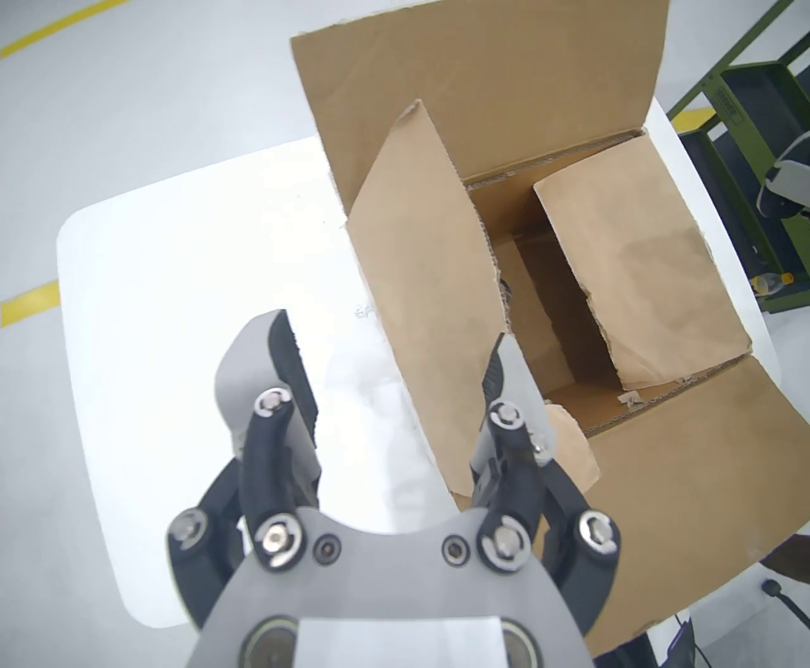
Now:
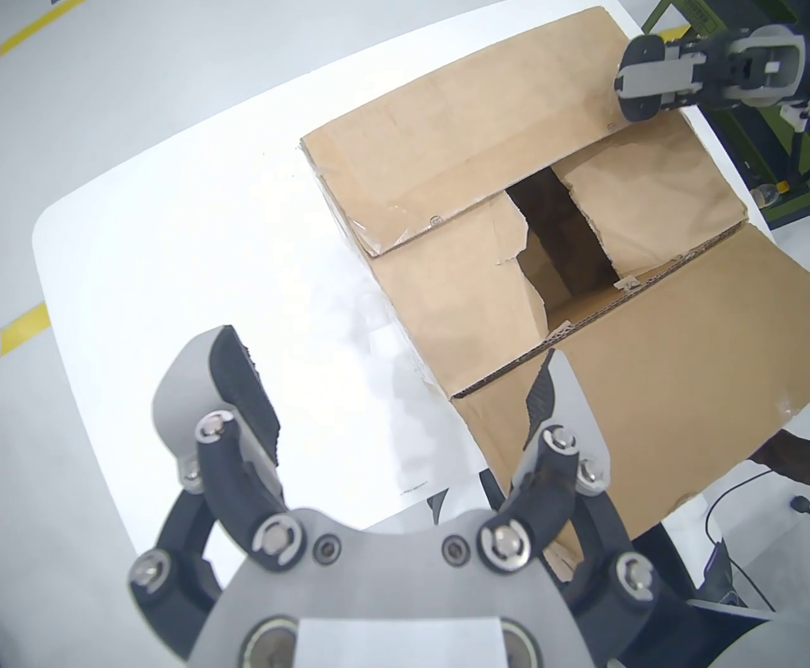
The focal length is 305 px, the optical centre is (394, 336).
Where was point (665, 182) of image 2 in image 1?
[678, 306]
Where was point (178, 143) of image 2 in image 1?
[220, 173]
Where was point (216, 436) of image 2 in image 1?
on the gripper
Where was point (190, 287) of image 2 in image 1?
[208, 314]
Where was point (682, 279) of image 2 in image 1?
[682, 405]
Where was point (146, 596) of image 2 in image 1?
on the gripper
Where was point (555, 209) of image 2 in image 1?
[569, 294]
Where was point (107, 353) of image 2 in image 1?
[114, 365]
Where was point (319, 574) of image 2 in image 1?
on the gripper
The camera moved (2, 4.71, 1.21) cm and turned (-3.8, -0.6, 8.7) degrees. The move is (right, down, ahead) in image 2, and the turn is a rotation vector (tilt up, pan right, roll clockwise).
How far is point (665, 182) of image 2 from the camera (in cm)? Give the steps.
In image 1: (678, 306)
Lens distortion: too large to triangulate
Estimated depth ~ 23.6 cm
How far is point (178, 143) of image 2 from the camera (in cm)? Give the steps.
In image 1: (220, 173)
Lens distortion: too large to triangulate
Estimated depth ~ 41.5 cm
